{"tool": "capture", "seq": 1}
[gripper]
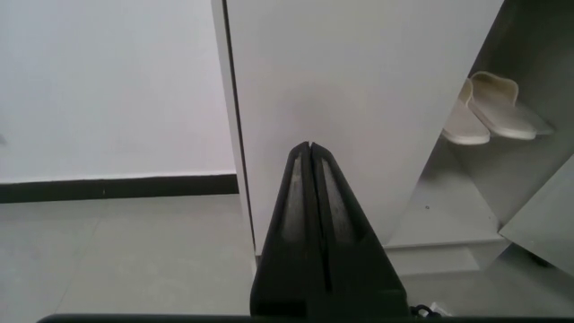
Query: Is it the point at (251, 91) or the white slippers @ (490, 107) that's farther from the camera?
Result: the white slippers @ (490, 107)
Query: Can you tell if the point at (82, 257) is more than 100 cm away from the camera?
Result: no
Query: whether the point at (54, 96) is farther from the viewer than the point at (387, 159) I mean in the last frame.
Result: yes
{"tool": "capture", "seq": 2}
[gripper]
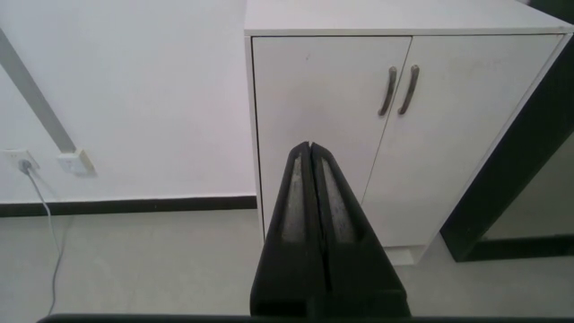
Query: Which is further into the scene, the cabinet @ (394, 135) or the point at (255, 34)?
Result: the cabinet @ (394, 135)
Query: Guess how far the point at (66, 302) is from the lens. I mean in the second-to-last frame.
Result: 60.0 cm
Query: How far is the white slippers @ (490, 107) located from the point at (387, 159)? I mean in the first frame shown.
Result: 23.9 cm
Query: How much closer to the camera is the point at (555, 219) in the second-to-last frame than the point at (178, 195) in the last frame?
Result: 60.0 cm
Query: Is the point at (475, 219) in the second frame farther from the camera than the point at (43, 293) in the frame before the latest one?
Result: yes
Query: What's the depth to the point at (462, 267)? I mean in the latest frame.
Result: 100.3 cm
